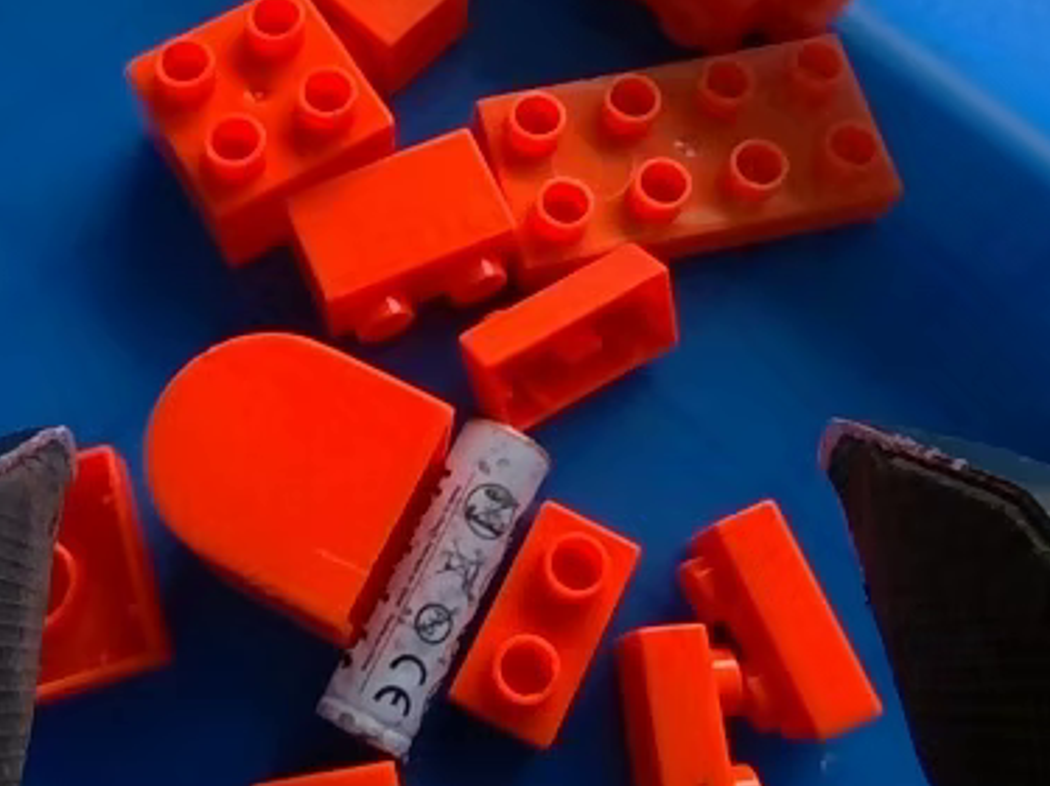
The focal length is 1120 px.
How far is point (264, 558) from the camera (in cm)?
13.1
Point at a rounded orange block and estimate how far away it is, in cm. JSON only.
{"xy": [295, 457], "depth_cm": 13.5}
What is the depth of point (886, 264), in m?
0.168
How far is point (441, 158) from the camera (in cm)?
16.3
